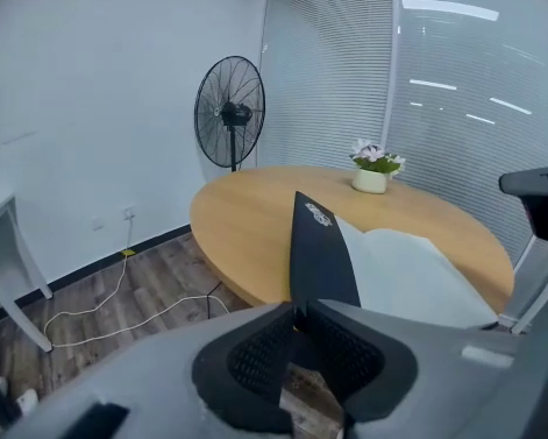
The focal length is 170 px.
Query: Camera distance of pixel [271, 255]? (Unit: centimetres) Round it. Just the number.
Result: 25
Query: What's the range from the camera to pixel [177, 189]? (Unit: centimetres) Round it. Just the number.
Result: 143
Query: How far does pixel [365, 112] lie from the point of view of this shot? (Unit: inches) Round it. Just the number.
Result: 35
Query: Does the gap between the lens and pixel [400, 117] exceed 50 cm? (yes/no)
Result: yes
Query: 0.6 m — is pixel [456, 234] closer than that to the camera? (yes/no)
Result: yes
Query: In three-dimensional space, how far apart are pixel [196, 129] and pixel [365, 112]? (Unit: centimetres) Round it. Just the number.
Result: 113
